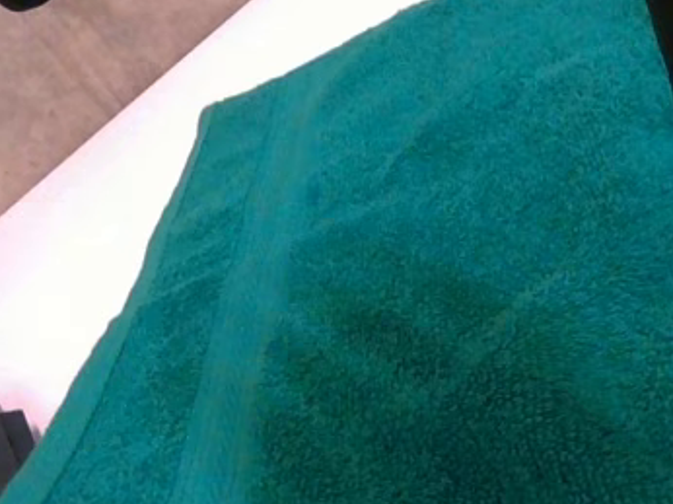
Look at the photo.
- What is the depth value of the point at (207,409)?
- 0.271 metres
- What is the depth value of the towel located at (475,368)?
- 0.224 metres
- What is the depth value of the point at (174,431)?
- 0.270 metres
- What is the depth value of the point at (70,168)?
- 0.642 metres
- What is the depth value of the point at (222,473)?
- 0.241 metres
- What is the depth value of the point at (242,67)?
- 0.580 metres
